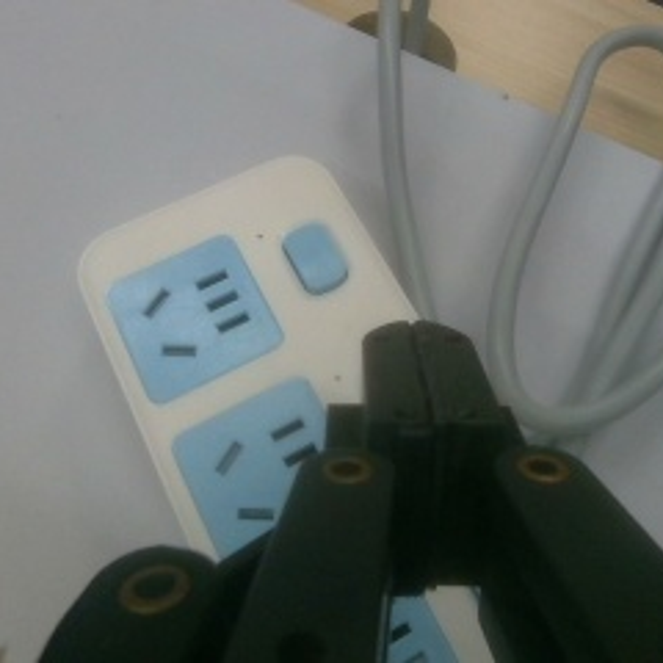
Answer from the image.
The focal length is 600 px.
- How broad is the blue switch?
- 1.2 cm.
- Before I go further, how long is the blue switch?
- 1.8 cm.
